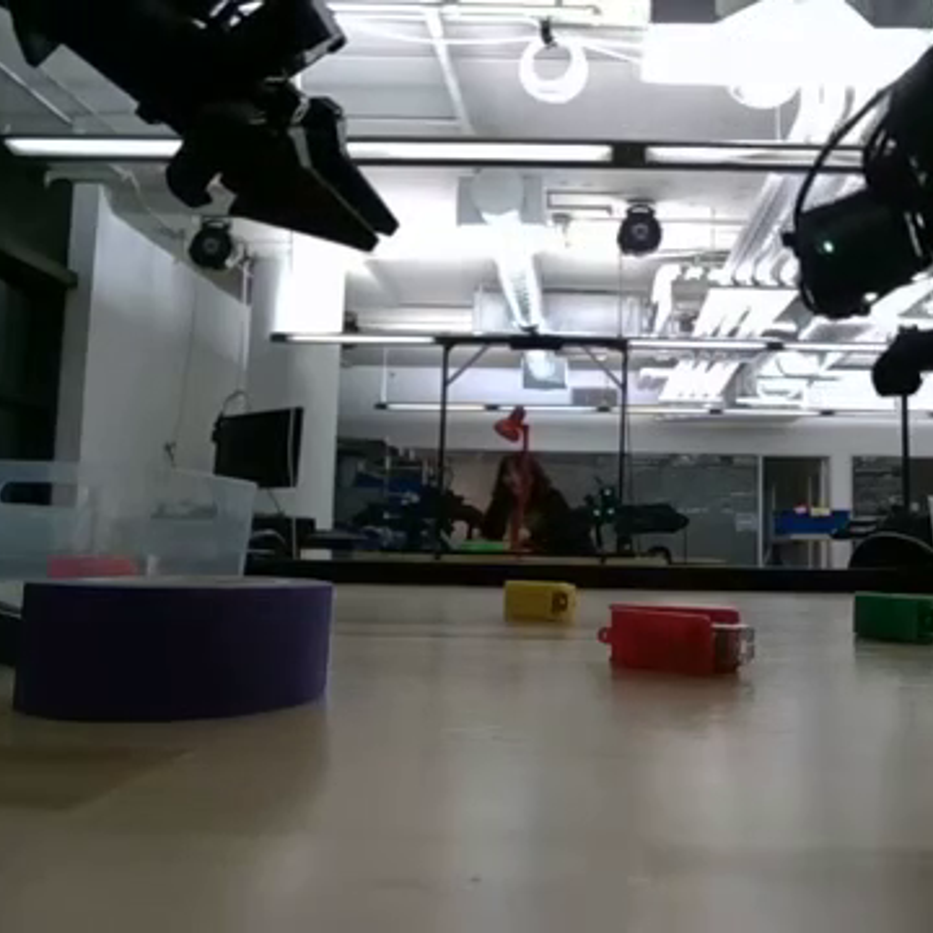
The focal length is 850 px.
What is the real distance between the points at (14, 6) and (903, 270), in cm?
53.6
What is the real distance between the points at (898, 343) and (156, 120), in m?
0.507
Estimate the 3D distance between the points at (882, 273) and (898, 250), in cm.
1.7
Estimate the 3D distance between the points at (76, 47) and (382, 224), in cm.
18.5
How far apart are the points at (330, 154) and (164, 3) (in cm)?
11.5
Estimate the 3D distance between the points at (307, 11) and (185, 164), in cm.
11.3
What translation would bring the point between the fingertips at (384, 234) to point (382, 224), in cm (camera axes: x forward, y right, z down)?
2.3, -0.7, -1.3
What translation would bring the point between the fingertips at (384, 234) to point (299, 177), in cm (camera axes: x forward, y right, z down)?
-5.3, -3.5, -1.7
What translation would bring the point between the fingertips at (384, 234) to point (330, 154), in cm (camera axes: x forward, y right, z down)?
1.2, -3.7, -5.4
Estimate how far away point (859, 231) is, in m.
0.535
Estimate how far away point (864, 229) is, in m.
0.533
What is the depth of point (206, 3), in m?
0.502
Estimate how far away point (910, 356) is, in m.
0.595
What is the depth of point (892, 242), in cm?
52.4
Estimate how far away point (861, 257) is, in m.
0.535
